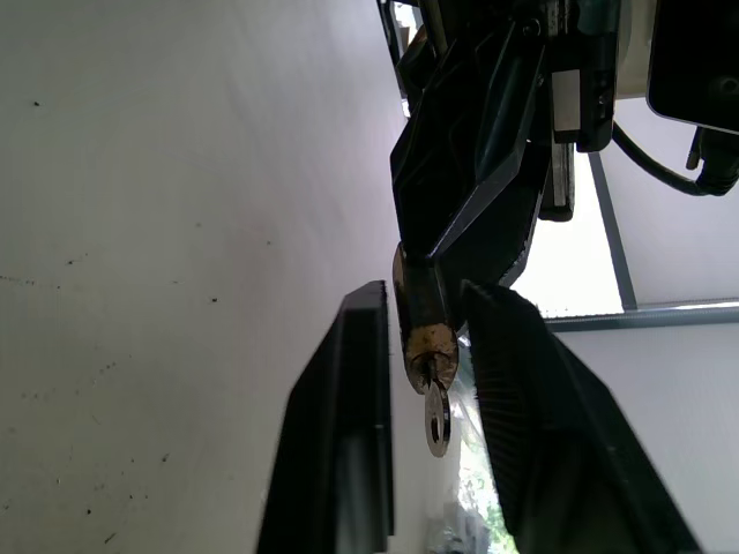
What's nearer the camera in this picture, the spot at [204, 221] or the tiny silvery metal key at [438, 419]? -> the tiny silvery metal key at [438, 419]
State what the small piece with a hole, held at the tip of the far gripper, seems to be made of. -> It seems to be made of metal.
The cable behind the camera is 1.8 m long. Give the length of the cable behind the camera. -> 1.8 m
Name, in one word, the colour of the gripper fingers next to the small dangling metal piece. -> Black
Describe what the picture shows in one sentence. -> Black robotic grippers are seen up close, one of them holding a small metal piece with a hole in it, beside a pale speckled surface with bright windows in the background.
